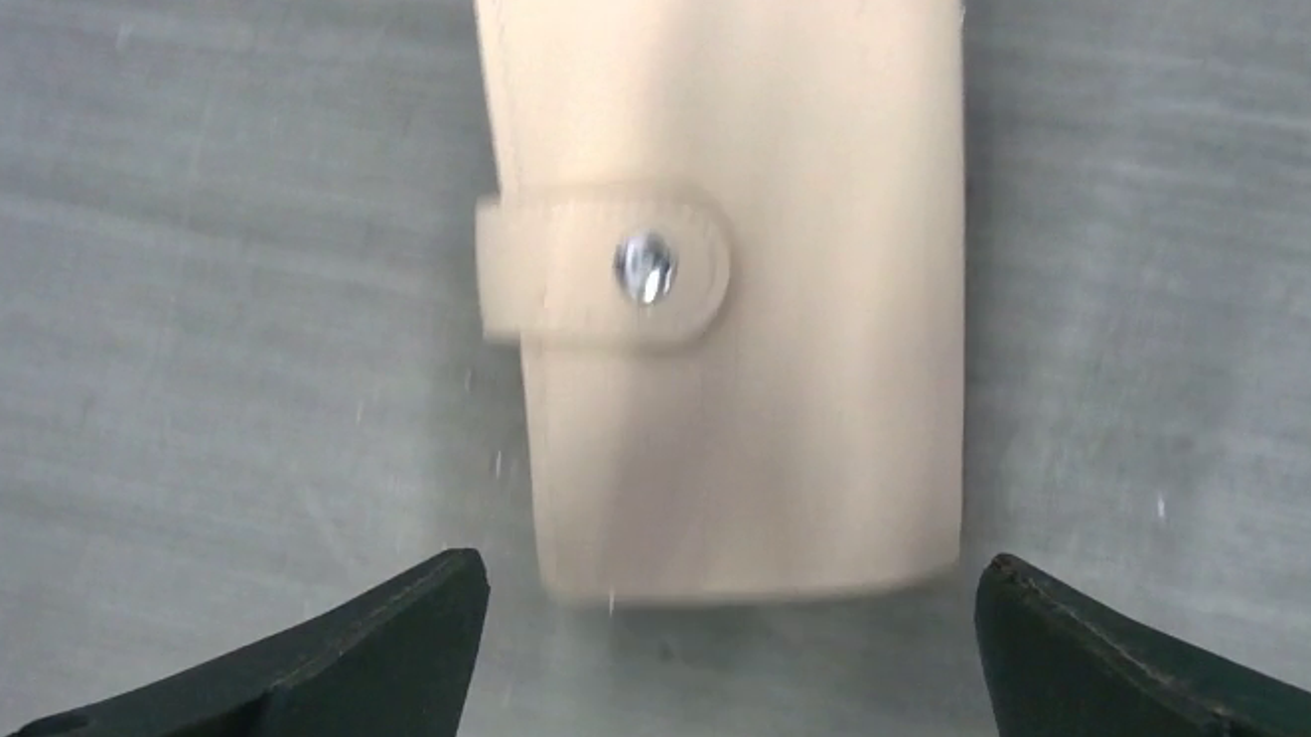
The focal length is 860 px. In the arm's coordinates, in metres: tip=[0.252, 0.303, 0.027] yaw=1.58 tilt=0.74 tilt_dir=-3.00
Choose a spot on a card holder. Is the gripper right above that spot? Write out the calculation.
Card holder: pixel (763, 420)
Going straight down, the gripper lands at: (722, 573)
Gap right in the picture: about 0.008 m
Gap up in the picture: about 0.028 m
Picture right, in the arm's axes = (cos(yaw), sin(yaw)) = (cos(1.58), sin(1.58)) = (-0.009, 1.000)
Picture up, in the arm's axes = (-sin(yaw), cos(yaw)) = (-1.000, -0.009)
Move = gap right * picture right + gap up * picture up = 0.008 * (-0.009, 1.000) + 0.028 * (-1.000, -0.009) = (-0.028, 0.008) m
Goal = tip + move = (0.252, 0.303) + (-0.028, 0.008) = (0.224, 0.311) m
Length of the move = sqrt((-0.028)^2 + 0.008^2) = 0.029 m
Lined up (within 0.02 m)? 0.029 >= 0.02, so no
